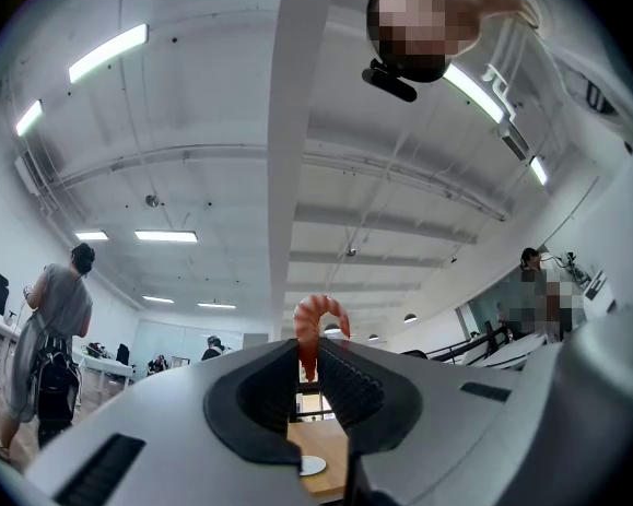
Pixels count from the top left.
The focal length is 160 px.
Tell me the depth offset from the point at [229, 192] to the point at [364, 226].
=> about 0.83 m
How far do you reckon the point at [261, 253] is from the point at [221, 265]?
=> about 1.38 m
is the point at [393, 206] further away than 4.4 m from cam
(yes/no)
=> no
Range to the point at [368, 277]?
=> about 5.57 m
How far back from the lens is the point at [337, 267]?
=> about 4.69 m
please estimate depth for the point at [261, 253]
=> about 4.08 m
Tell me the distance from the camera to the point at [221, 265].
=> about 4.29 m
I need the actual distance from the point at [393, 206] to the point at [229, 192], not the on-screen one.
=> about 3.23 m
